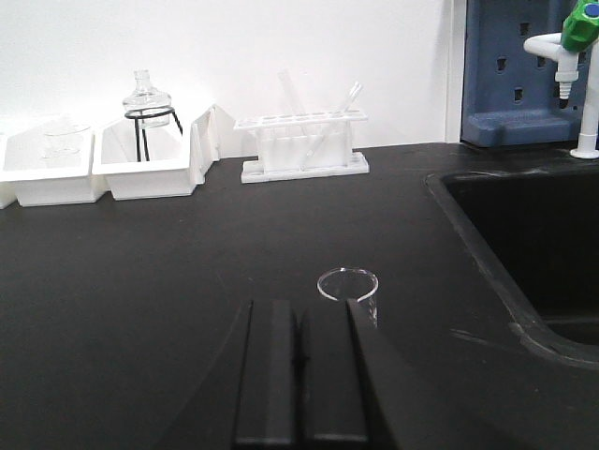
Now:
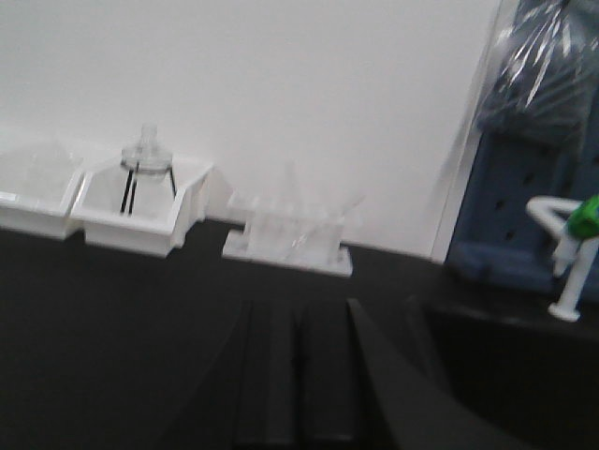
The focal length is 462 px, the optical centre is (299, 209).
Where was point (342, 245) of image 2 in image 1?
[354, 150]
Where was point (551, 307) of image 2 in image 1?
[572, 151]
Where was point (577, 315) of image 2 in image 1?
[597, 153]
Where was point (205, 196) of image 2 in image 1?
[213, 135]
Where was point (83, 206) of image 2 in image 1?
[102, 163]
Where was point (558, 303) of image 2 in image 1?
[578, 146]
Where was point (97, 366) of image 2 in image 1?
[149, 279]
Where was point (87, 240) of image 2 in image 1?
[115, 196]
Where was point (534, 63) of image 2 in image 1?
out of view
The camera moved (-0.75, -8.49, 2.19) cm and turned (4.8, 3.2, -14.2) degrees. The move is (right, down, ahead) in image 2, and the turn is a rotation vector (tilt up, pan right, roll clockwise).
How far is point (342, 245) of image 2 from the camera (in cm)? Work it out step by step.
In image 1: (354, 150)
Lens distortion: small
With the camera's turn undone = (354, 150) rotated by (-4.8, -3.2, 14.2) degrees = (336, 201)
Parallax in y = 201 - 245 = -44 px
Pixels from centre = 201 - 209 = -8 px
Depth = (focal length * move down - pixels from centre * move ahead) / parallax = (462 * (-8.49) - (-8) * 2.19) / (-44) = (-3922.38 - (-17.52)) / (-44) = -3904.86 / (-44) = 88.7 cm
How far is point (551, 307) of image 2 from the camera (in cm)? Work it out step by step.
In image 1: (572, 151)
Lens distortion: small
With the camera's turn undone = (572, 151) rotated by (-4.8, -3.2, 14.2) degrees = (539, 254)
Parallax in y = 254 - 307 = -53 px
Pixels from centre = 254 - 209 = 45 px
Depth = (focal length * move down - pixels from centre * move ahead) / parallax = (462 * (-8.49) - 45 * 2.19) / (-53) = (-3922.38 - 98.55) / (-53) = -4020.93 / (-53) = 75.9 cm
